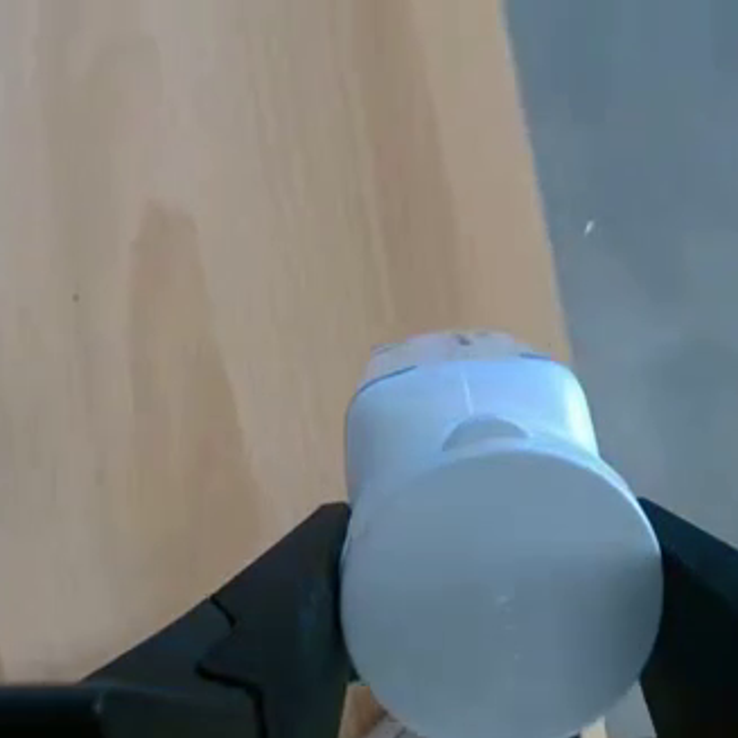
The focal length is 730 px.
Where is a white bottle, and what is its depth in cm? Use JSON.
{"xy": [499, 556], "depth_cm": 8.2}
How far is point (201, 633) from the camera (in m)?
0.07
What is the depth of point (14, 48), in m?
0.20
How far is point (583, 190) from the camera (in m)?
1.36
